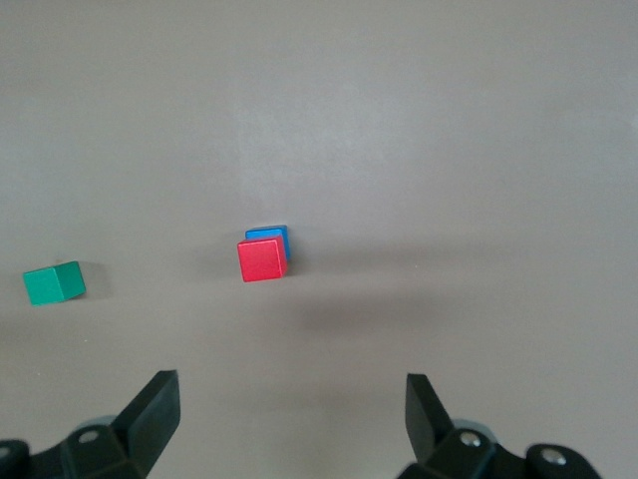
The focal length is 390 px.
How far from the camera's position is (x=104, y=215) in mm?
564

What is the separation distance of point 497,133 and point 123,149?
1.727 feet

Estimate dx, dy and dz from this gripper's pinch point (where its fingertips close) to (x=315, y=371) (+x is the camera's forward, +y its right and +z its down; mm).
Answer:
(420, 2, 138)

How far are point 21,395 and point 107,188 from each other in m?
0.368

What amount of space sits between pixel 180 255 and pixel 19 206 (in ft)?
0.830

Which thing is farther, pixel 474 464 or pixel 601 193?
pixel 601 193

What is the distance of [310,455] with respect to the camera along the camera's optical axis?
60.4cm

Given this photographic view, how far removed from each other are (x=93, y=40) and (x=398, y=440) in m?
0.734

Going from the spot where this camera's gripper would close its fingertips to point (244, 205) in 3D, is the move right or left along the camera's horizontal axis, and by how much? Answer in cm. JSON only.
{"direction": "left", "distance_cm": 9.9}

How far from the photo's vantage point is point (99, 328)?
0.590 metres

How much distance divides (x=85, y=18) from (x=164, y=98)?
0.495ft

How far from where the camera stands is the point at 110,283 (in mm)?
579

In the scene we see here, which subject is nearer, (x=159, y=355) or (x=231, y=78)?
(x=231, y=78)

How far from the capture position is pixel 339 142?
0.535 meters

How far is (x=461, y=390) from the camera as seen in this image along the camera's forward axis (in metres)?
0.578

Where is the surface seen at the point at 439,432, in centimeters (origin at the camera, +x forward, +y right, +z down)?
(11.3, 3.5, 5.7)

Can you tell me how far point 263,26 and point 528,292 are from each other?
526 mm

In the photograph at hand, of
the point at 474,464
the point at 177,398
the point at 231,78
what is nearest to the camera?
the point at 474,464

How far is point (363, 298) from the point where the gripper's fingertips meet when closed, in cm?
40.8

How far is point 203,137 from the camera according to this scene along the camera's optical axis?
0.542 metres

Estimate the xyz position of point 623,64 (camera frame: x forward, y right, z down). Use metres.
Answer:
(0.506, 0.399, -0.233)

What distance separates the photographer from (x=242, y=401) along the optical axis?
0.596 metres

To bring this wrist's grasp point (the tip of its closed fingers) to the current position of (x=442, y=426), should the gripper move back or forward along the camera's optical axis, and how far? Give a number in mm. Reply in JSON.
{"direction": "back", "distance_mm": 50}

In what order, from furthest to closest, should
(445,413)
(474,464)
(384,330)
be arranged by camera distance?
(384,330), (445,413), (474,464)

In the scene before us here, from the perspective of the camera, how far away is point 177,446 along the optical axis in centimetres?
61.2

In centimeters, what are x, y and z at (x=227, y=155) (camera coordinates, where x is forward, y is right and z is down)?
(54.4, -13.2, -12.1)

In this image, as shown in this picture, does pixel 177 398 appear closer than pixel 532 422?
Yes
